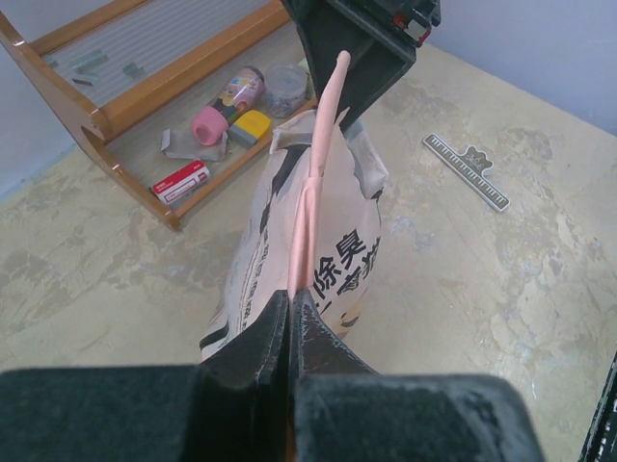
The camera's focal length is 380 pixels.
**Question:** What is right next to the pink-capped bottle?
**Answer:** A yellow and grey block

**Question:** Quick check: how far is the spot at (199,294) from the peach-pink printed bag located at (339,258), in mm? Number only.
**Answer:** 255

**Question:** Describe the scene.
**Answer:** A dark gripper reaches over a mottled beige surface where a pale printed bag with dark lettering stands, with a long pink strip in front of it. Behind it, a wooden rack lies beside several small items, including a pink-capped bottle, a yellow and grey block and a red and white box. A white ruler-like strip lies off to the right.

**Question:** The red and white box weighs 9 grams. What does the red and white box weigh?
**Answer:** 9 grams

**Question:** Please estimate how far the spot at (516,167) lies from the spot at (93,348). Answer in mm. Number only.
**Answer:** 591

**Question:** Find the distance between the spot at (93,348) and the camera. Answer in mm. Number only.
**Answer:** 397

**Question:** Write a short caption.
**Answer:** A robot gripper hovers around a printed bag on a beige surface strewn with small items.

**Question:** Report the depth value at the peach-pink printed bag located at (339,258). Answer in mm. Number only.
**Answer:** 231

